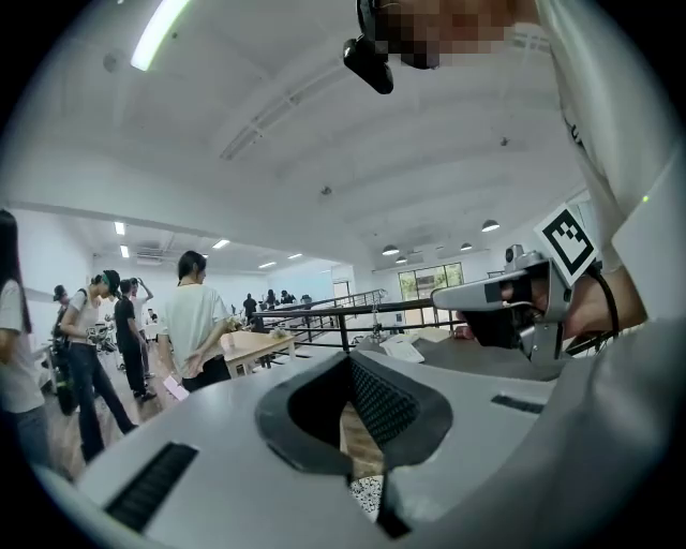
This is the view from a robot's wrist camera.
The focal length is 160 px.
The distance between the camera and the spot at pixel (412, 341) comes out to one hundred ten centimetres.
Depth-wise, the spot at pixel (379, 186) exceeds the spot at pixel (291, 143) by one hundred fifty-five centimetres.
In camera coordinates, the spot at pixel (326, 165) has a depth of two hundred ninety-three centimetres.
